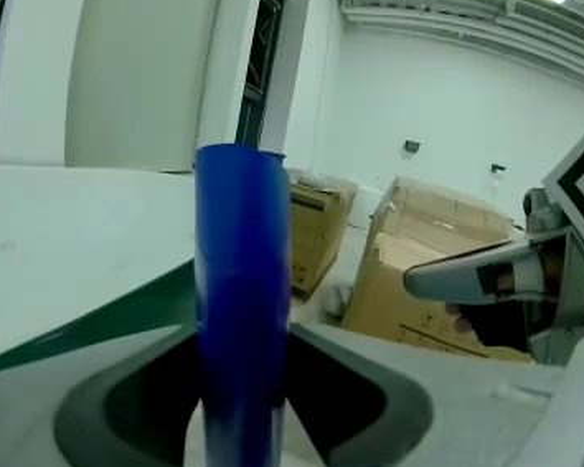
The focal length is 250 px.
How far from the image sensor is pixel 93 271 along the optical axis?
0.601m

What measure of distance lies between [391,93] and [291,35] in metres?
1.636

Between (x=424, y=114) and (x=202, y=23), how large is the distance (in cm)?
272.2

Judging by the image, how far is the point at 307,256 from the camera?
43.75 inches

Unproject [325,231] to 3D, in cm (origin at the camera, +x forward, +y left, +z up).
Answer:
(104.9, -14.0, 0.6)

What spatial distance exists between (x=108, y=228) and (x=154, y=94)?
0.656m

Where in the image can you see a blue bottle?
(241, 322)

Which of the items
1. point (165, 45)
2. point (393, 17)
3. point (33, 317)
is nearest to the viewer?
point (33, 317)

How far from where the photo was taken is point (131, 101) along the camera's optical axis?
0.788 meters

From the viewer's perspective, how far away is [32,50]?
311 mm

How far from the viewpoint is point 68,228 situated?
1.719 feet

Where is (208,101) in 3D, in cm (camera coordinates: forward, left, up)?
(115.0, 42.0, 69.7)

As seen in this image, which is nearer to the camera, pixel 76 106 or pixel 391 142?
pixel 76 106

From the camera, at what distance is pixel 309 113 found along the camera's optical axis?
7.239 ft

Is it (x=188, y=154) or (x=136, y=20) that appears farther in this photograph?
(x=188, y=154)

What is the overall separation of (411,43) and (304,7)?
5.699 feet

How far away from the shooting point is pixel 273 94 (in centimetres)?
182.3

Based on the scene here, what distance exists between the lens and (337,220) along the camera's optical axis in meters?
1.130
